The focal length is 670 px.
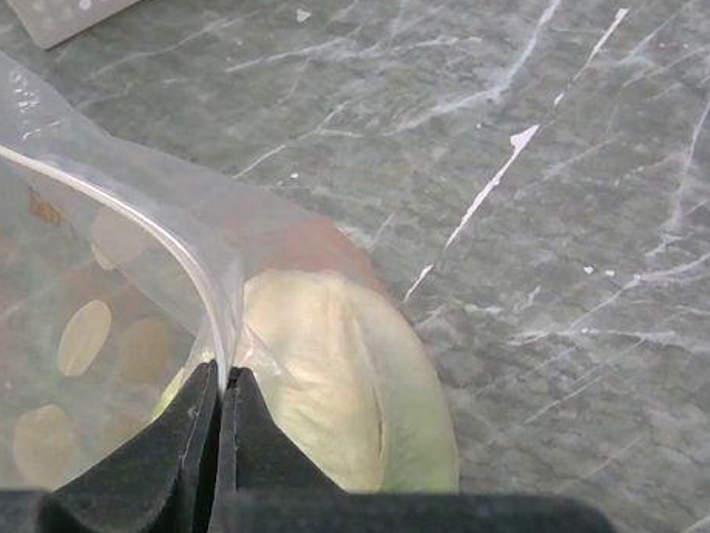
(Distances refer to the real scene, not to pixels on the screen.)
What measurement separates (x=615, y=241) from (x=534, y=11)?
176 millimetres

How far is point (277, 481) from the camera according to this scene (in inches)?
3.23

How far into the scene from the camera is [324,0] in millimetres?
483

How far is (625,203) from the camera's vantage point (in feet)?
1.310

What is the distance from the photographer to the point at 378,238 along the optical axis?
15.43 inches

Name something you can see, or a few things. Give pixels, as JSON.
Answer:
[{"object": "zip-top bag", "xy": [2, 332]}]

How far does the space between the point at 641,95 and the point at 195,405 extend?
39.7 centimetres

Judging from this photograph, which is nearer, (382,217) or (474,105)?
(382,217)

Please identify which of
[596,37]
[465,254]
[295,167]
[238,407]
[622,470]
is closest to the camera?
[238,407]

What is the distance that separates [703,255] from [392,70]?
0.211 m

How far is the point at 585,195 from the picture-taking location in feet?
1.320

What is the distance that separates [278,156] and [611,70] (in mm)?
211

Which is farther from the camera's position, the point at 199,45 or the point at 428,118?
the point at 199,45

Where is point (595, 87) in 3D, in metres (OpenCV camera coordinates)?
(0.143, -0.108, 0.438)

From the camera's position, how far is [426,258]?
38.5 centimetres

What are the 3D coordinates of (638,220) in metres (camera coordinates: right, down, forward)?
(0.152, -0.025, 0.394)

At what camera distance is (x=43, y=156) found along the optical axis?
0.544 ft

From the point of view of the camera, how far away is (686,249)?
38.4cm
